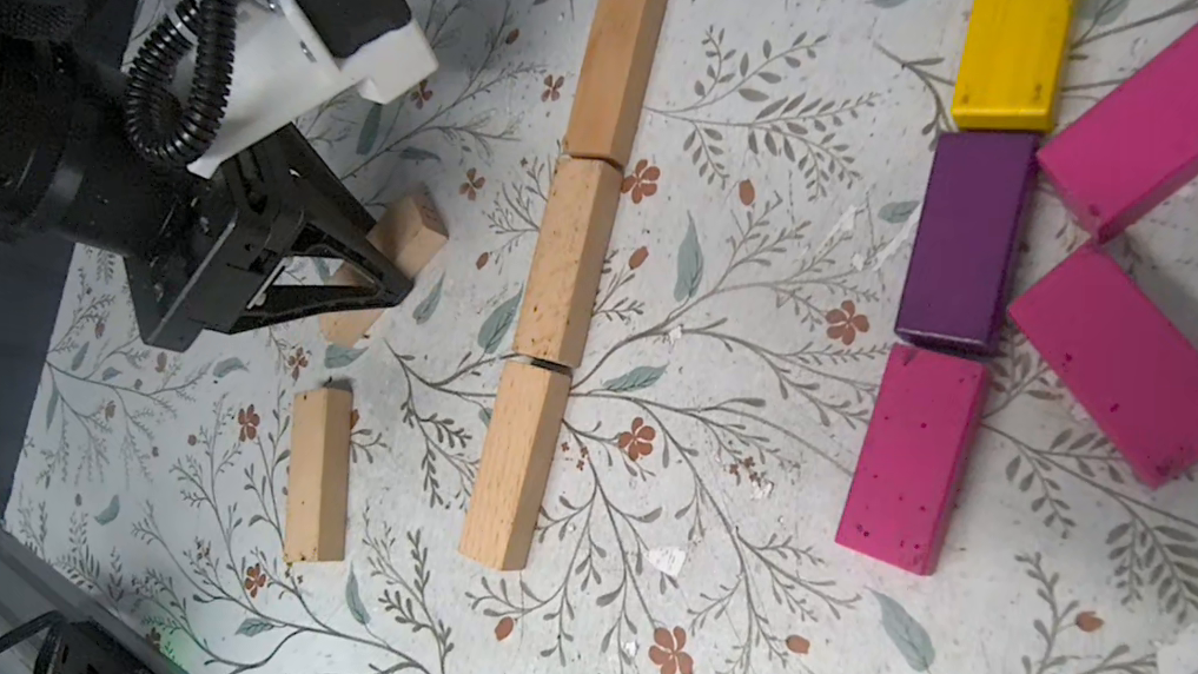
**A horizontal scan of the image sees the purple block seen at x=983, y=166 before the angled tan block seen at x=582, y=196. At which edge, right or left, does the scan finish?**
Left

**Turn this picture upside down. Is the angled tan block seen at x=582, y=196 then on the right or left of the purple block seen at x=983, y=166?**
Right

